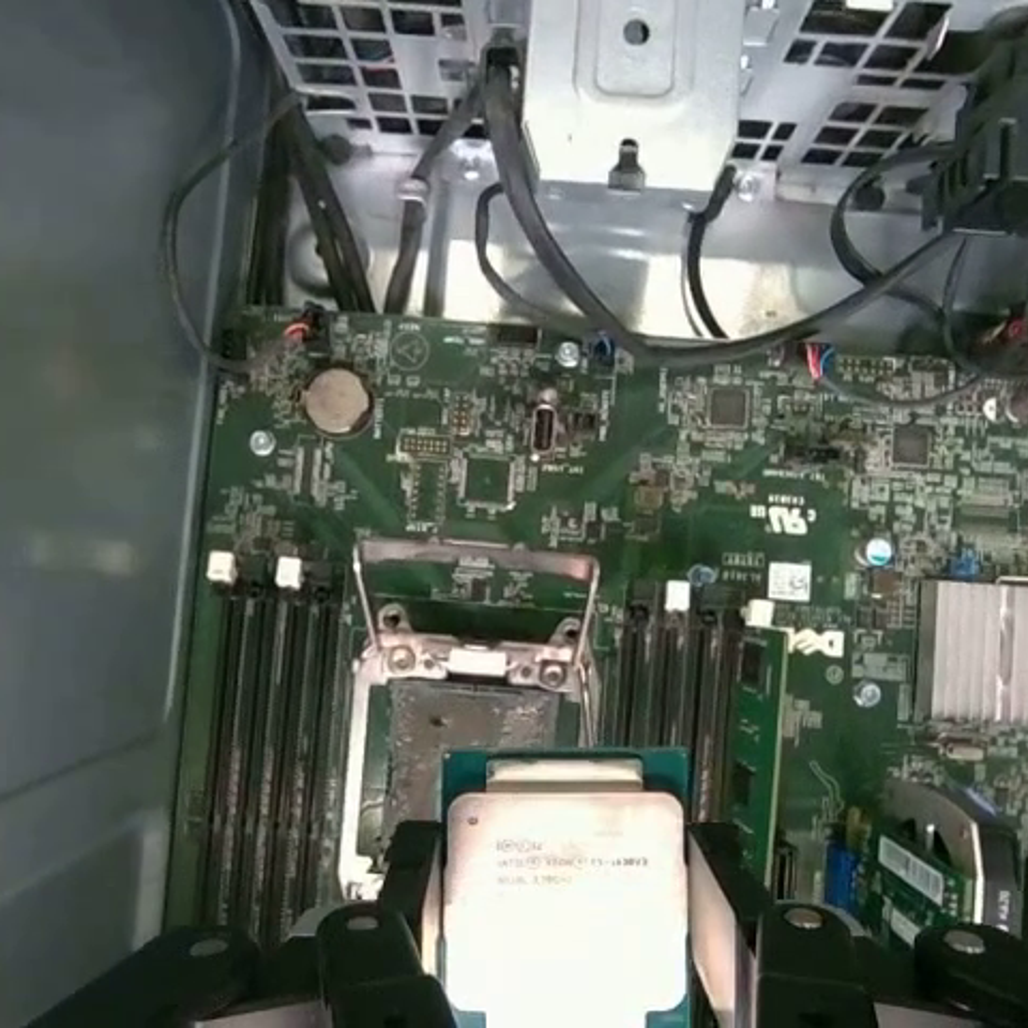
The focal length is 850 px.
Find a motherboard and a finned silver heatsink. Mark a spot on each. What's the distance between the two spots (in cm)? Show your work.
Motherboard: pixel (504, 536), depth ≈ 26.6 cm
Finned silver heatsink: pixel (999, 662), depth ≈ 25.0 cm
Difference in the image plane ≈ 15.1 cm
Depth difference = 26.6 - 25.0 = 1.6 cm
Straight-line distance = sqrt(difference in the image plane^2 + depth difference^2) = sqrt(15.1^2 + 1.6^2) = 15.2 cm
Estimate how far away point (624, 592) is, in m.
0.263
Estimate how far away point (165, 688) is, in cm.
25.6
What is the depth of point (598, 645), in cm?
26.3
